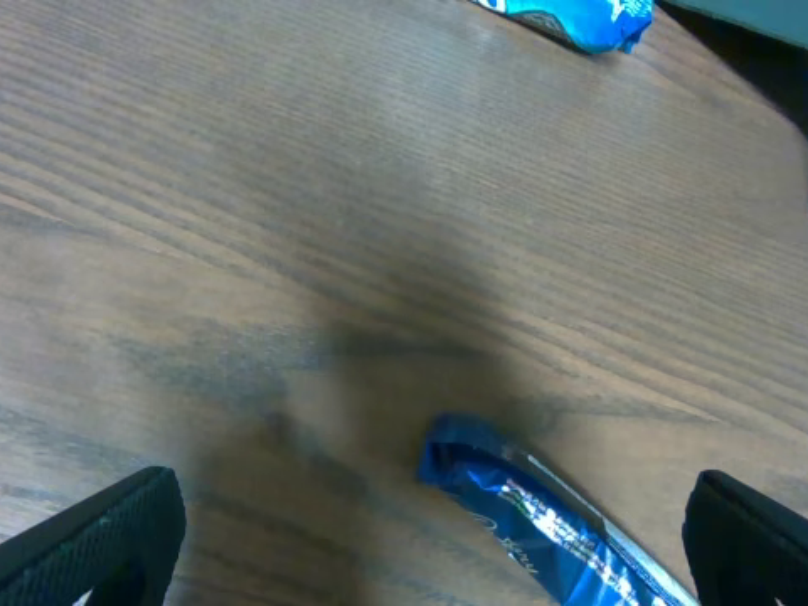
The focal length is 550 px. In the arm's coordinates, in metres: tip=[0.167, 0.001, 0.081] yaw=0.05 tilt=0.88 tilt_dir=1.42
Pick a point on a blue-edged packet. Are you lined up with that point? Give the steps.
Blue-edged packet: at (566, 544)
Going straight down, the gripper lands at: (354, 514)
Offset right in the picture ≈ 0.069 m
Offset up in the picture ≈ -0.009 m
Picture right, in the arm's axes = (cos(yaw), sin(yaw)) = (cos(0.05), sin(0.05)) = (0.999, 0.050)
Picture up, in the arm's axes = (-sin(yaw), cos(yaw)) = (-0.050, 0.999)
Move = offset right × picture right + offset up × picture up = 0.069 × (0.999, 0.050) + (-0.009) × (-0.050, 0.999) = (0.069, -0.006) m
Target = tip + move = (0.167, 0.001) + (0.069, -0.006) = (0.236, -0.005) m
Distance to move = √(0.069² + (-0.006)²) = 0.069 m
Lined up (within 0.02 m)? 0.069 ≥ 0.02, so no
